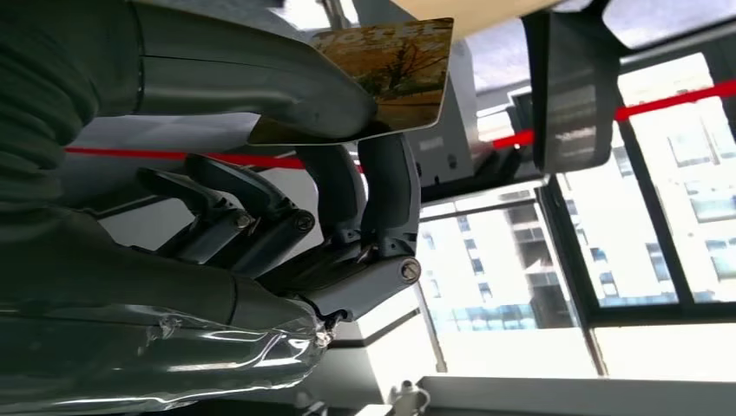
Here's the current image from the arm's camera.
* **pixel x=424, y=171 distance from lens (m):** 1.81
